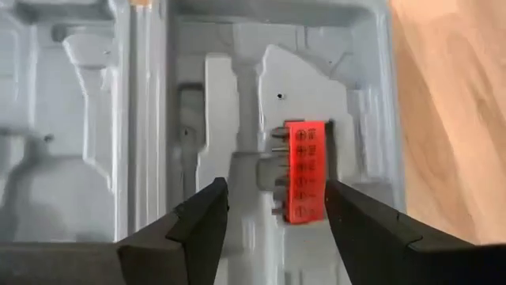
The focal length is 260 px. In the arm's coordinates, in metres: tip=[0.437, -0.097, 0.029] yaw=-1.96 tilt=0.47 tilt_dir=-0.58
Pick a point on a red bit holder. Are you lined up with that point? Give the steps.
Red bit holder: pixel (306, 131)
Where the gripper would land: (271, 187)
Error right in the picture ≈ 0.016 m
Error up in the picture ≈ 0.027 m
Picture right, in the arm's axes = (cos(yaw), sin(yaw)) = (cos(-1.96), sin(-1.96)) = (-0.379, -0.925)
Picture up, in the arm's axes = (-sin(yaw), cos(yaw)) = (0.925, -0.379)
Move = error right * picture right + error up * picture up = 0.016 * (-0.379, -0.925) + 0.027 * (0.925, -0.379) = (0.019, -0.025) m
Target = tip + move = (0.437, -0.097) + (0.019, -0.025) = (0.456, -0.122) m
Distance to move = sqrt(0.019^2 + (-0.025)^2) = 0.031 m
Lined up (within 0.02 m)? 0.031 >= 0.02, so no
